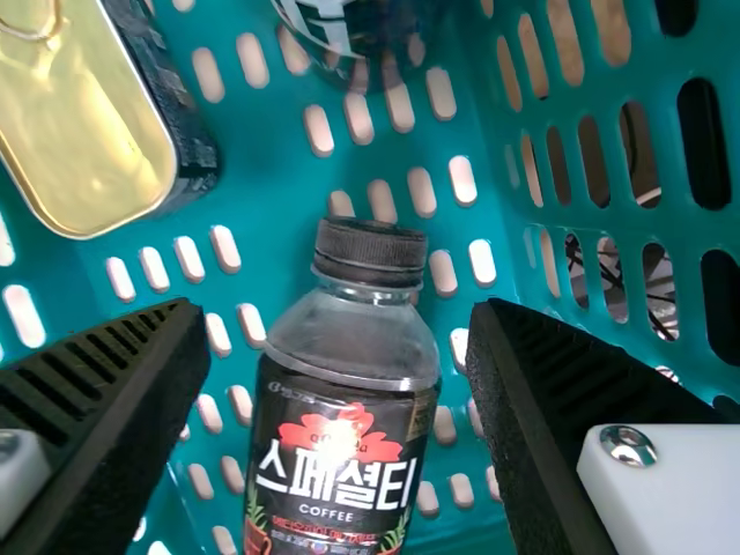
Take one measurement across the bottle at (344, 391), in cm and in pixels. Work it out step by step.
Actual span ≈ 6.0 cm
Endpoints: (256, 382), (436, 401)
Apparent span = √((436 − 256)² + (401 − 382)²) = 181 px
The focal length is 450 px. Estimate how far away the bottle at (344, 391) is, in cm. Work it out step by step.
Distance = focal length × actual span ÷ apparent span = 450 × 6.0 ÷ 181 = 14.9 cm
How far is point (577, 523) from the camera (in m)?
0.060
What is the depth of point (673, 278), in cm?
10.4
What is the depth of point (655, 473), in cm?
6.0
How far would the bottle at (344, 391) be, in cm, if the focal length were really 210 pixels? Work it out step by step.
Distance = focal length × actual span ÷ apparent span = 210 × 6.0 ÷ 181 = 7.0 cm
